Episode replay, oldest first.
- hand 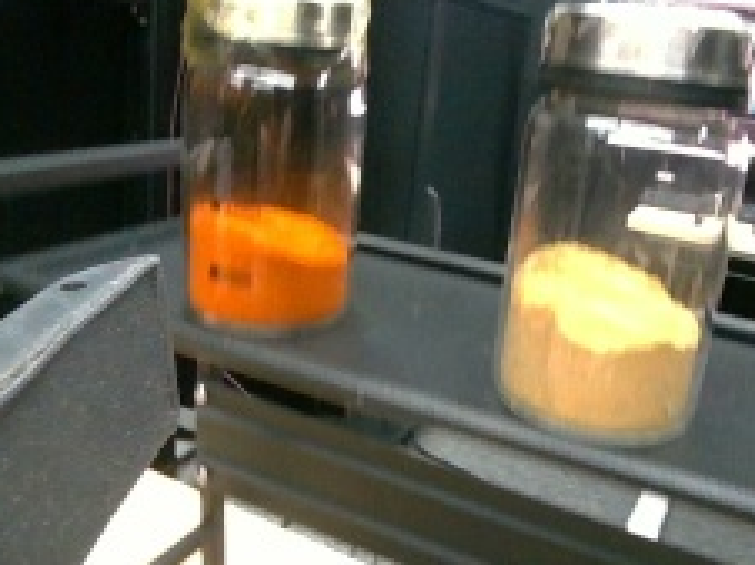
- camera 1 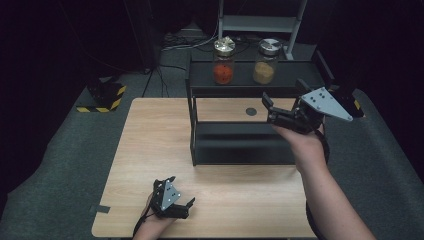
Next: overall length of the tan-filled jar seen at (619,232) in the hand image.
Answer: 10 cm
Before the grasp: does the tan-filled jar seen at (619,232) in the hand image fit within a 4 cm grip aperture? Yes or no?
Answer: No
